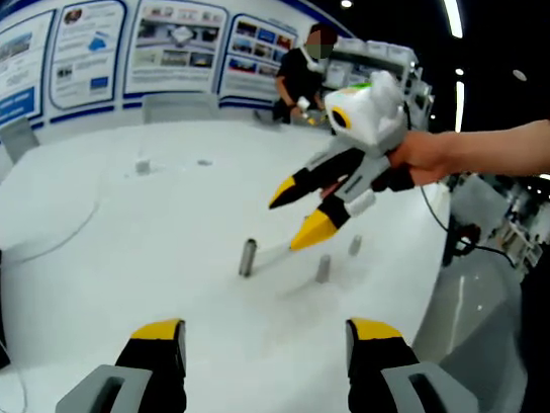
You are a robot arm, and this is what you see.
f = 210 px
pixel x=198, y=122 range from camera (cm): 100
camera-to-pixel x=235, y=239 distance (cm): 33
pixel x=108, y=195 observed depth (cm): 33
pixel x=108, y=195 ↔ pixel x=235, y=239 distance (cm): 28
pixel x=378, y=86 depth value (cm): 16
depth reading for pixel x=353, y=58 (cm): 223
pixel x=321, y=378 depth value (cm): 17
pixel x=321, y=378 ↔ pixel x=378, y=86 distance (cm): 29
